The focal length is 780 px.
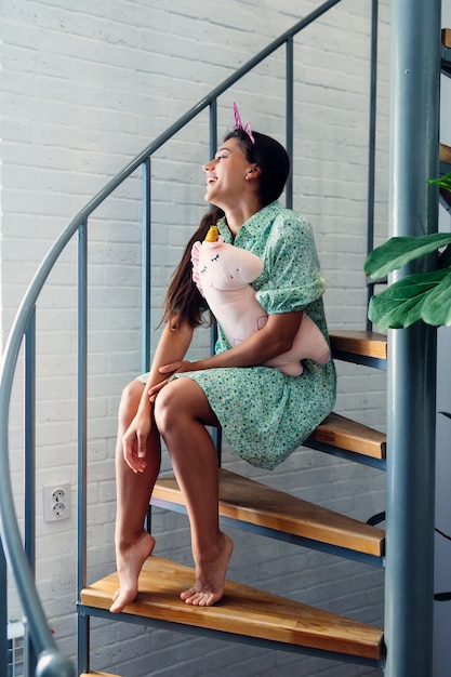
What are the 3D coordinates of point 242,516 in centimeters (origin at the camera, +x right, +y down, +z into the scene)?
(5, 48, 209)

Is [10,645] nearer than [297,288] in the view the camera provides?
No

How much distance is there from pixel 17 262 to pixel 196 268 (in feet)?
2.14

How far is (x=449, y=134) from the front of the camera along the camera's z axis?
3.26m

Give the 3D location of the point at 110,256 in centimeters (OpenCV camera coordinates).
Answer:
(-39, -28, 266)

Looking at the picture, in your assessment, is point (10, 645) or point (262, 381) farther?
point (10, 645)

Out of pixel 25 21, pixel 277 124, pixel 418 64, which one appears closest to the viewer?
pixel 418 64

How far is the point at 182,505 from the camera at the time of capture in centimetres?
217

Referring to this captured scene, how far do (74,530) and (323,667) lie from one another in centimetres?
134

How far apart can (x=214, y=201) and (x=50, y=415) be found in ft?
3.03

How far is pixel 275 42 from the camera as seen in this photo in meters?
2.37

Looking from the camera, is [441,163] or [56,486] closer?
[441,163]

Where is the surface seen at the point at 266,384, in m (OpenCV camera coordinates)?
(0.11, 0.12, 1.99)

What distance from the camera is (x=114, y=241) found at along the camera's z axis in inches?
105

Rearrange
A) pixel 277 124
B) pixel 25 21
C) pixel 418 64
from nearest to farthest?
pixel 418 64, pixel 25 21, pixel 277 124

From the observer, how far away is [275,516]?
2.03 meters

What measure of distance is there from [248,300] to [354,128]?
1.49 m

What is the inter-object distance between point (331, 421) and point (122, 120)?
125 centimetres

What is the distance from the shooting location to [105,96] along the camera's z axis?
8.52 ft

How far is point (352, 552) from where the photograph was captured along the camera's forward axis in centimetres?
197

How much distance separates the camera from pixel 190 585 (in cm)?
208

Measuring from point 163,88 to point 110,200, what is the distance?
0.45 meters

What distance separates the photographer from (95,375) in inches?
104
